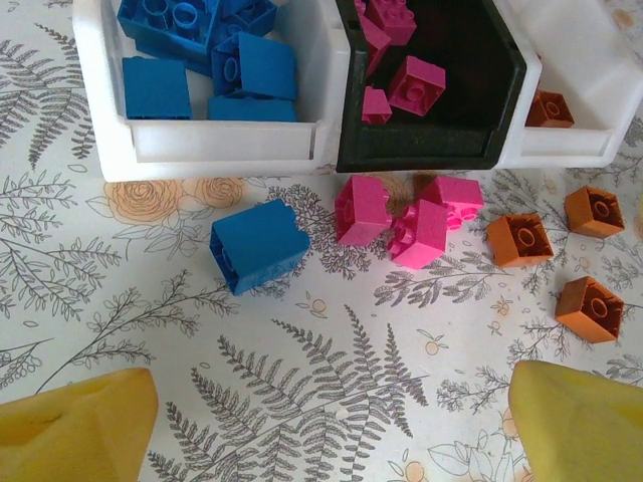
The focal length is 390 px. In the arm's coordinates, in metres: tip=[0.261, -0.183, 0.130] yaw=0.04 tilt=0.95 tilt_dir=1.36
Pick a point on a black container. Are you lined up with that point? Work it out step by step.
Black container: pixel (463, 35)
Going straight down, the gripper lands at: (256, 410)
Error right in the image: about 0.115 m
Error up in the image: about 0.235 m
Image right, in the arm's axes = (cos(yaw), sin(yaw)) = (cos(0.04), sin(0.04)) = (0.999, 0.040)
Image up, in the arm's axes = (-sin(yaw), cos(yaw)) = (-0.040, 0.999)
Move = error right * image right + error up * image up = 0.115 * (0.999, 0.040) + 0.235 * (-0.040, 0.999) = (0.105, 0.239) m
Target = tip + move = (0.261, -0.183) + (0.105, 0.239) = (0.366, 0.056) m
Length of the move = sqrt(0.105^2 + 0.239^2) = 0.261 m
Lined up (within 0.02 m)? 0.261 >= 0.02, so no
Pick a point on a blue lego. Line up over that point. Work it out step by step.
Blue lego: pixel (257, 245)
Going straight down, the gripper lands at: (256, 410)
Error right in the image: about -0.010 m
Error up in the image: about 0.072 m
Image right, in the arm's axes = (cos(yaw), sin(yaw)) = (cos(0.04), sin(0.04)) = (0.999, 0.040)
Image up, in the arm's axes = (-sin(yaw), cos(yaw)) = (-0.040, 0.999)
Move = error right * image right + error up * image up = -0.010 * (0.999, 0.040) + 0.072 * (-0.040, 0.999) = (-0.013, 0.072) m
Target = tip + move = (0.261, -0.183) + (-0.013, 0.072) = (0.248, -0.111) m
Length of the move = sqrt((-0.013)^2 + 0.072^2) = 0.073 m
Already lined up (within 0.02 m)? 0.073 >= 0.02, so no
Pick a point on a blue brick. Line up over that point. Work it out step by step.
Blue brick: pixel (251, 109)
Going straight down, the gripper lands at: (256, 410)
Error right in the image: about -0.020 m
Error up in the image: about 0.152 m
Image right, in the arm's axes = (cos(yaw), sin(yaw)) = (cos(0.04), sin(0.04)) = (0.999, 0.040)
Image up, in the arm's axes = (-sin(yaw), cos(yaw)) = (-0.040, 0.999)
Move = error right * image right + error up * image up = -0.020 * (0.999, 0.040) + 0.152 * (-0.040, 0.999) = (-0.026, 0.151) m
Target = tip + move = (0.261, -0.183) + (-0.026, 0.151) = (0.235, -0.032) m
Length of the move = sqrt((-0.026)^2 + 0.151^2) = 0.153 m
Already lined up (within 0.02 m)? 0.153 >= 0.02, so no
